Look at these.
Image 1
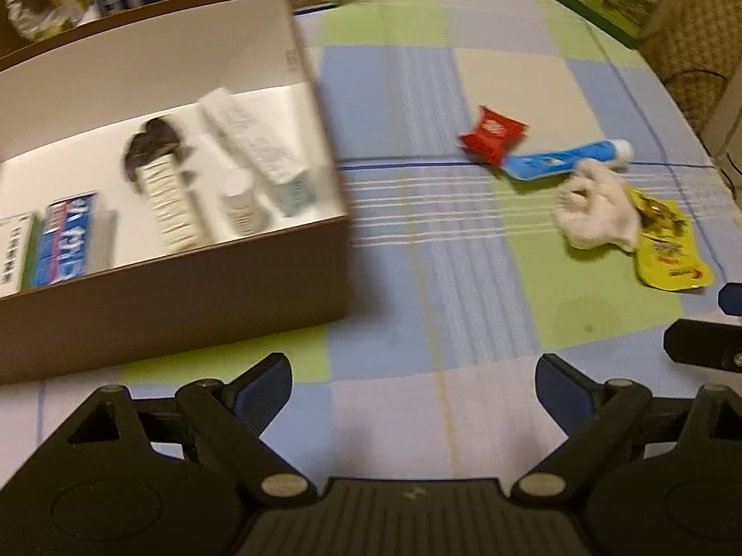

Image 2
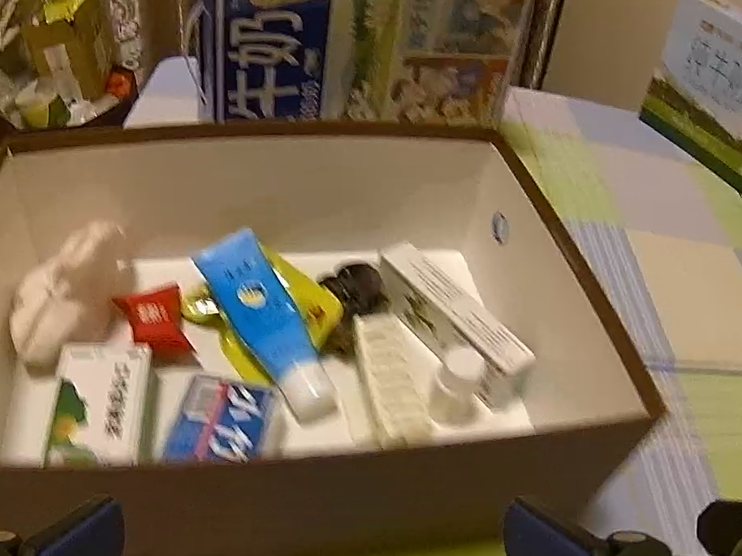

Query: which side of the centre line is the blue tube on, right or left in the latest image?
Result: left
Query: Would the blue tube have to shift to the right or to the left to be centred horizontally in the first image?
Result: left
